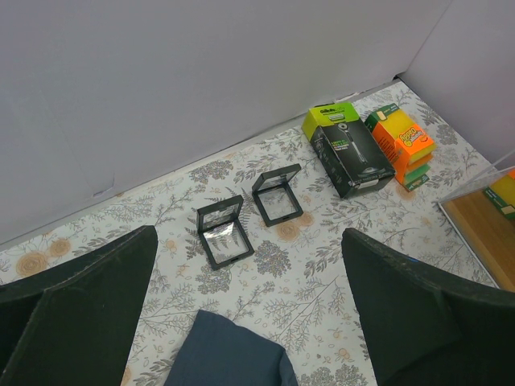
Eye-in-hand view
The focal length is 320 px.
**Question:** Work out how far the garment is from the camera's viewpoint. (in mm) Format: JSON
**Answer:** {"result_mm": 387}

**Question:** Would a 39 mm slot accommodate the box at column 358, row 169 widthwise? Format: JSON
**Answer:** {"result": false}

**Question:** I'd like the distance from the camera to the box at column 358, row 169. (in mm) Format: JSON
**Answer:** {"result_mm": 484}

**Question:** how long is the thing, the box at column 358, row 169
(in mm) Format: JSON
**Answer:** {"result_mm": 163}

